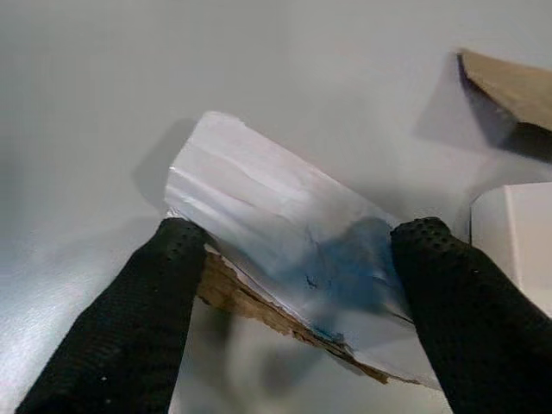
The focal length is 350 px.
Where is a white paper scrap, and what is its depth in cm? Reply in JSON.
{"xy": [259, 207], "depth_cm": 9.4}
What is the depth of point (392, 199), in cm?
10.7
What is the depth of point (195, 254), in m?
0.088
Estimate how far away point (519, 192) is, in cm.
9.8
